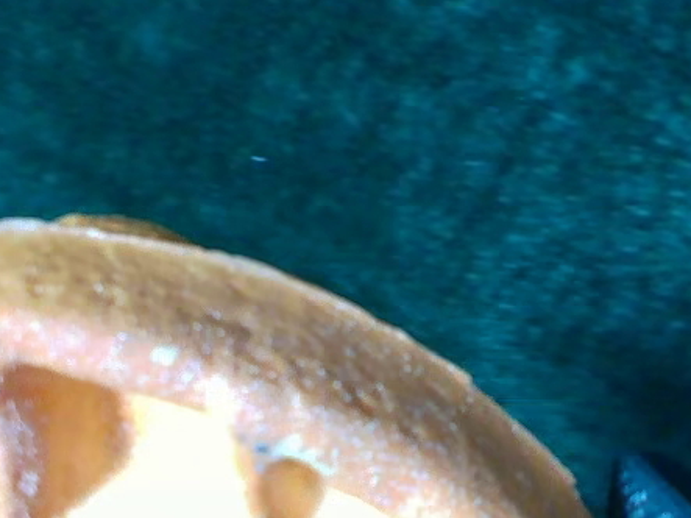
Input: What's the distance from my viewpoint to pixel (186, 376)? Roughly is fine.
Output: 3 inches.
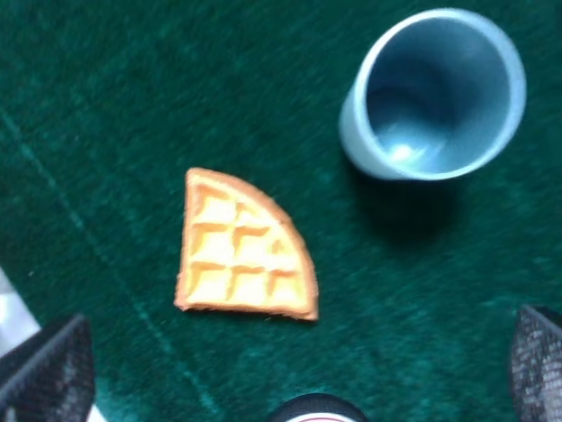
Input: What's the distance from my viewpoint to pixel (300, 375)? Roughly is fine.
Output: 14 inches.
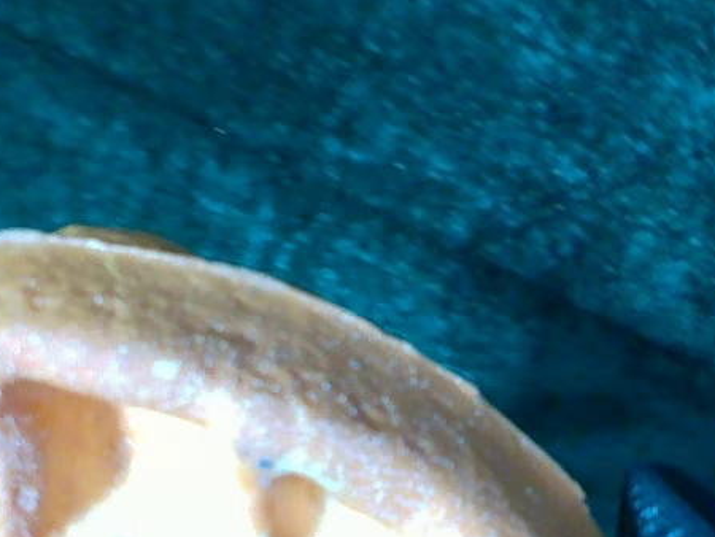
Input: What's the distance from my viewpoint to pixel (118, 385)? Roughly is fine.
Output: 3 inches.
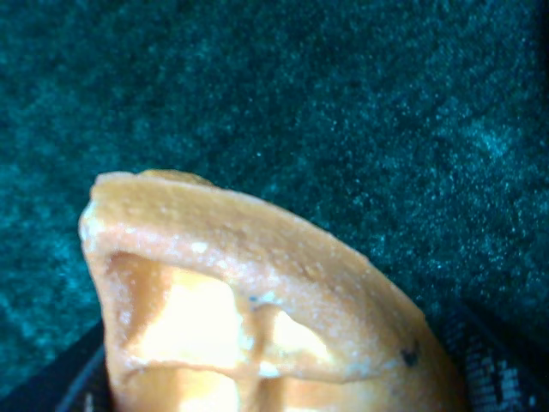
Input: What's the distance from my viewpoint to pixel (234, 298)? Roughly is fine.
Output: 3 inches.
